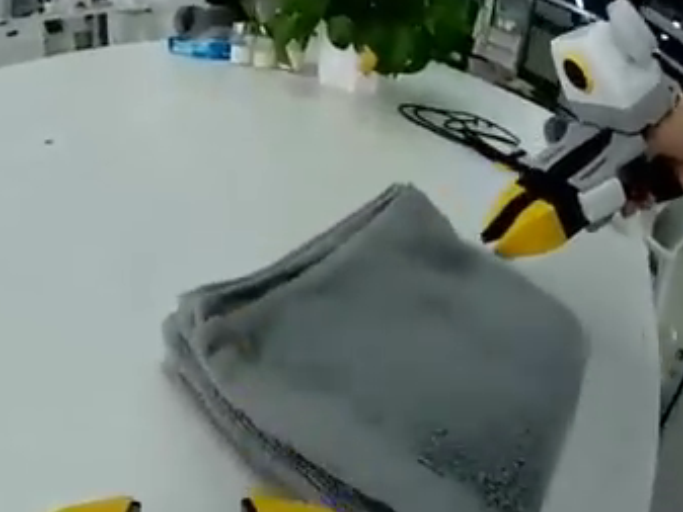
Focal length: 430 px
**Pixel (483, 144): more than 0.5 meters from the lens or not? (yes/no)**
Yes.

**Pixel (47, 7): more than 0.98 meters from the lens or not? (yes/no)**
Yes.

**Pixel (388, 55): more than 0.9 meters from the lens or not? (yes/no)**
No.

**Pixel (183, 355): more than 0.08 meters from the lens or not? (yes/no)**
Yes.

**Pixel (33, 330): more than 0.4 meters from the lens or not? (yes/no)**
No.

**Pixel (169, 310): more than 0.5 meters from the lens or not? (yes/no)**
No.

